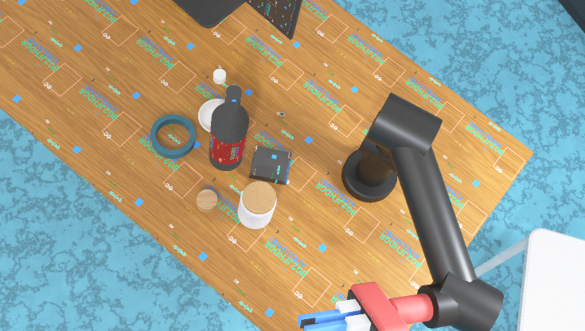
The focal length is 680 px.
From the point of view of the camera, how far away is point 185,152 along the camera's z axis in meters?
1.50

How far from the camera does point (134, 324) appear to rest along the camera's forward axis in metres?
2.09

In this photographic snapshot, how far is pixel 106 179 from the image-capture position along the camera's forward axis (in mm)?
1474

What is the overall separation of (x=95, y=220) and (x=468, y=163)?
3.977 ft

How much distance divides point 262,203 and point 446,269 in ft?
1.36

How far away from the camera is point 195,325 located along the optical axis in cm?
211.2

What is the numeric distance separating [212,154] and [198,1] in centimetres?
43.1

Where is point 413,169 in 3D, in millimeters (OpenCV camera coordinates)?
(208, 8, 1163)

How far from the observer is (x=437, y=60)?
2.61 metres

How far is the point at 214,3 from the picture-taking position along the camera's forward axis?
5.487 ft

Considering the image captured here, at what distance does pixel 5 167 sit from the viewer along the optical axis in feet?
7.27

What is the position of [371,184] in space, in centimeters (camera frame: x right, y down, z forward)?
(17.5, 4.3, 150.6)

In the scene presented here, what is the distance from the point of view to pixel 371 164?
4.675 ft

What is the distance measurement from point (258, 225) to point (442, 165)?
1.545ft

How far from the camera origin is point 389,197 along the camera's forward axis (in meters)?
1.55

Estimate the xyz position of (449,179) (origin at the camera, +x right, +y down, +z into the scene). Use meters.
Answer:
(0.368, 0.033, 1.591)

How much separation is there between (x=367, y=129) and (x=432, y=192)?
477 mm
